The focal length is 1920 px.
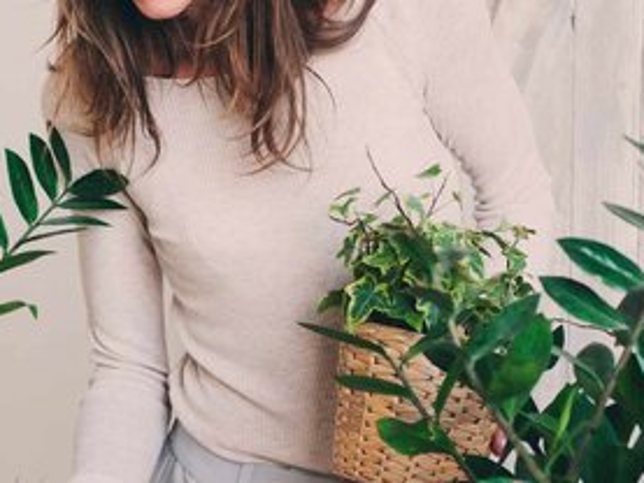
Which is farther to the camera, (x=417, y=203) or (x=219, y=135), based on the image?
(x=219, y=135)

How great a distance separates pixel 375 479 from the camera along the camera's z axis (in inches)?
65.8

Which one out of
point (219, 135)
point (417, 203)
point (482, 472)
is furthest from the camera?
point (219, 135)

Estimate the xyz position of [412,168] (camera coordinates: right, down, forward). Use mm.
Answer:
(93, -75, 1978)

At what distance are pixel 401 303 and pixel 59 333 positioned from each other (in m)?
2.00

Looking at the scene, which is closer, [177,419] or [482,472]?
[482,472]

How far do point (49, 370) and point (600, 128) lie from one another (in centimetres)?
126

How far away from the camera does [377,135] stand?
1.96 m

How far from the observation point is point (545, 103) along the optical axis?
276cm

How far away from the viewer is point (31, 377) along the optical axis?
11.7 feet

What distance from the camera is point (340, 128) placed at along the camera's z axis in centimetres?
196

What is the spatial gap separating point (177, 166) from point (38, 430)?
1643mm

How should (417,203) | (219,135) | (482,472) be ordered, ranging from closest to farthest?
(482,472)
(417,203)
(219,135)

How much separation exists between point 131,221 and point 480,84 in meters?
0.40

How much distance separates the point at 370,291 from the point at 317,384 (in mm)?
466

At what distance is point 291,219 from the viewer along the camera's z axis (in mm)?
1973

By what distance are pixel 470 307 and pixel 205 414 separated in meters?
0.71

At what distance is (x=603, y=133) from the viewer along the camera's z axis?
8.93 ft

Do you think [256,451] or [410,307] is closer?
[410,307]

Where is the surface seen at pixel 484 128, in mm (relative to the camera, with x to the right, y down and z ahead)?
(170, -118, 2018)

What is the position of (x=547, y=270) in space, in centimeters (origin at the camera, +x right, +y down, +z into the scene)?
(29, 4, 252)

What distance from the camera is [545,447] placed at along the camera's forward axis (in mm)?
1300

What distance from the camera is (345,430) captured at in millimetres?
1710
